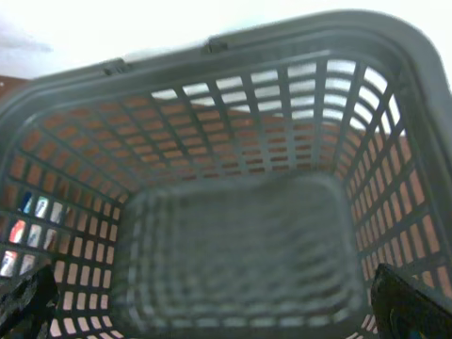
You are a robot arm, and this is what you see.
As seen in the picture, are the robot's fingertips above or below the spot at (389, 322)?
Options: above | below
above
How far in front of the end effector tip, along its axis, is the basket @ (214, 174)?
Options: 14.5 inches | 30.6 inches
14.5 inches
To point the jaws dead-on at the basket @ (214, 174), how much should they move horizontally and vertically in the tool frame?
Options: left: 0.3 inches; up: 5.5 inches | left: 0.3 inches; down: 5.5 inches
left: 0.3 inches; down: 5.5 inches
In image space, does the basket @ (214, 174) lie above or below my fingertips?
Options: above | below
above
